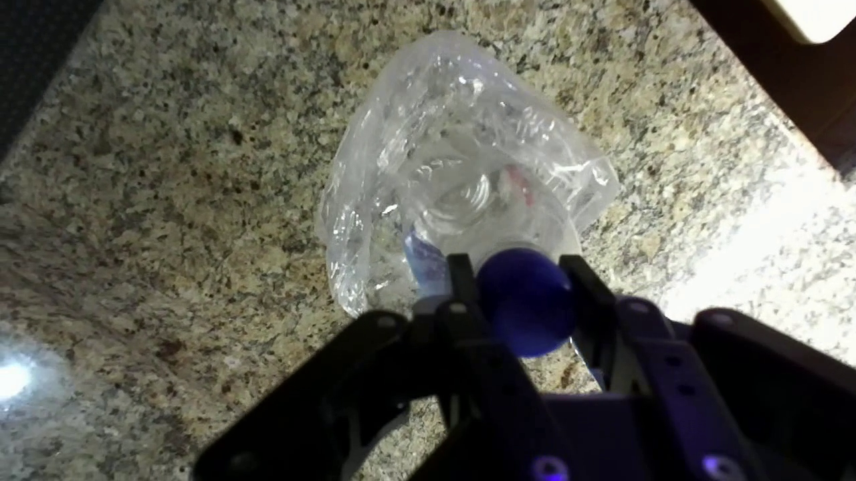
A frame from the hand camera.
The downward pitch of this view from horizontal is 72°.
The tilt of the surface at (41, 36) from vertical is 84°.
